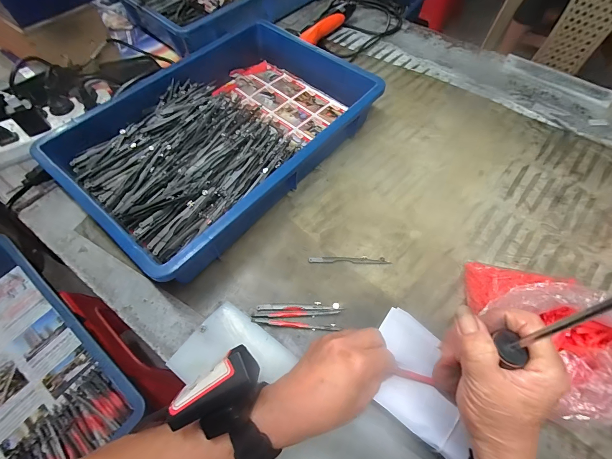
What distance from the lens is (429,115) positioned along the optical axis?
544mm

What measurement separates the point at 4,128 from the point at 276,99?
1.369 ft

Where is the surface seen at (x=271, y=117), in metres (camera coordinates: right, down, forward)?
(-0.059, -0.196, 0.530)

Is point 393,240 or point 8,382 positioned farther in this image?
point 8,382

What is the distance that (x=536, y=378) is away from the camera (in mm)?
191

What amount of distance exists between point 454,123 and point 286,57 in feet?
1.05

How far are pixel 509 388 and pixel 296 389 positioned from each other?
15.2 cm

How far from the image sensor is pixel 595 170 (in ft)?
1.58

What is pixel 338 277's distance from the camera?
39.9 centimetres

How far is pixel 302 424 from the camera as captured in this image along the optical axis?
0.24 meters

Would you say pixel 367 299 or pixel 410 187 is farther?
pixel 410 187

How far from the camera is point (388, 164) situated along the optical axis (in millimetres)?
493

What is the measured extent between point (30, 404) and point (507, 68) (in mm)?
1008

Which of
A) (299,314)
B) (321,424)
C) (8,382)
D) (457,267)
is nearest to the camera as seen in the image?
(321,424)

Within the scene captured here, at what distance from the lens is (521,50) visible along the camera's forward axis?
4.746 ft

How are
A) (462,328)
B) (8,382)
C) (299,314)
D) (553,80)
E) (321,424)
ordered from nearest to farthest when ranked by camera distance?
(462,328), (321,424), (299,314), (8,382), (553,80)

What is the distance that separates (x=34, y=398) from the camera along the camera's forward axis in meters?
0.46

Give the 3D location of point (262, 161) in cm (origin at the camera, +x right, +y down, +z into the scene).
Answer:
(-6.0, -9.4, 42.0)

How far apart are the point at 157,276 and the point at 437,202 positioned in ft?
1.27

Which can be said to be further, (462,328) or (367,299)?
(367,299)

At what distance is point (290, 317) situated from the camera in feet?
1.20

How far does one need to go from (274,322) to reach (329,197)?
20.3 cm

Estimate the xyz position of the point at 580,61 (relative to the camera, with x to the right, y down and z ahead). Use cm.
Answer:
(71.2, -43.6, 78.7)
